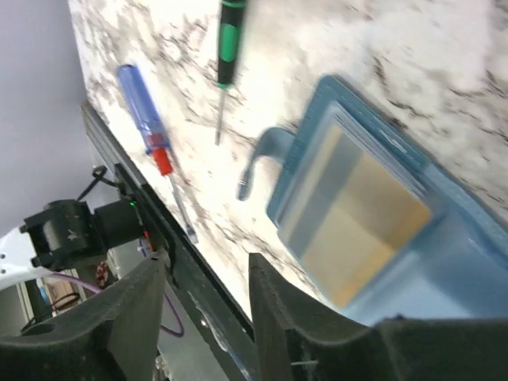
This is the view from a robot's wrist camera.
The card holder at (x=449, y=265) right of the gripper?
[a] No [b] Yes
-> [b] Yes
